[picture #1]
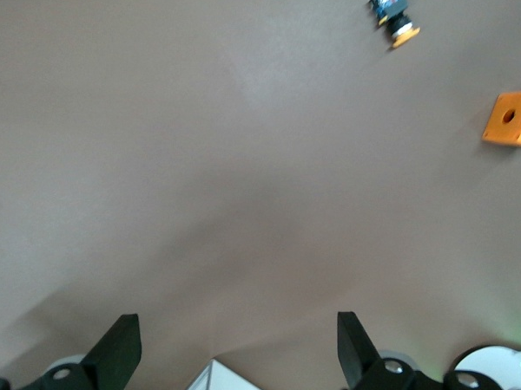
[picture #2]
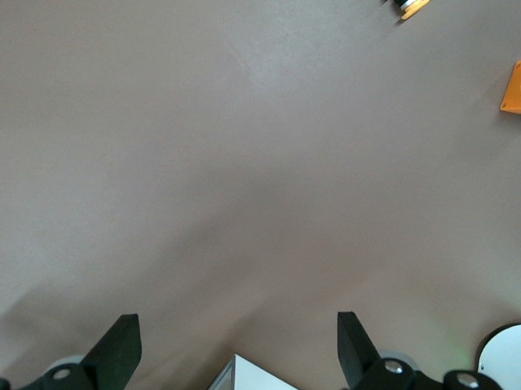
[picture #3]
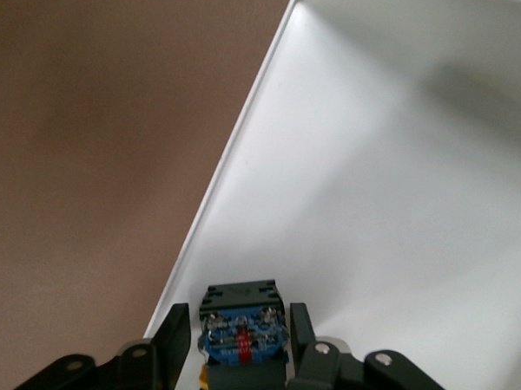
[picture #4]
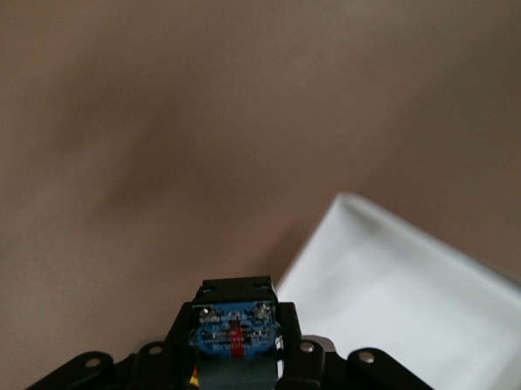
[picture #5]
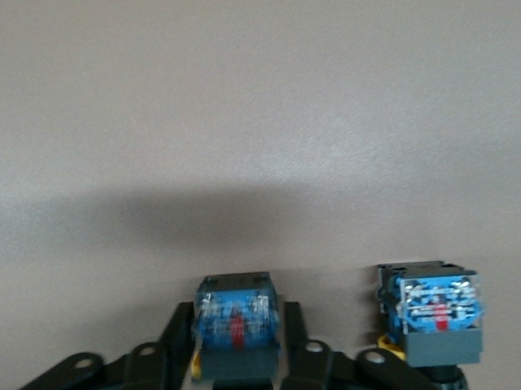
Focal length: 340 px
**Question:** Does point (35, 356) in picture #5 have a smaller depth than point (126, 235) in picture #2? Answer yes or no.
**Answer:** Yes

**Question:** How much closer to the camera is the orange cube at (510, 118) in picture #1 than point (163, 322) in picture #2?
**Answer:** 0.076 metres

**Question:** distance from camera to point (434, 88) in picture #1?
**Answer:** 0.514 metres

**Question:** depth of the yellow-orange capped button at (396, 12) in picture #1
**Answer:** 0.463 metres

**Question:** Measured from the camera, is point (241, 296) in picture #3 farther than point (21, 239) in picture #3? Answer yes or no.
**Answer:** No

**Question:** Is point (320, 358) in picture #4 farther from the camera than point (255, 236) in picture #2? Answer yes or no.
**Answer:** No

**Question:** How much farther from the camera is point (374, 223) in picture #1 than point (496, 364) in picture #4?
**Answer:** 0.179 metres

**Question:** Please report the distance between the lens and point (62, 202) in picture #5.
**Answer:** 0.167 metres

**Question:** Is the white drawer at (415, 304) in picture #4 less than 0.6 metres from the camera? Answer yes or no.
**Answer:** Yes

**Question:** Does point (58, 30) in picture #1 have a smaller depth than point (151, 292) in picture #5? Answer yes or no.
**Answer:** No

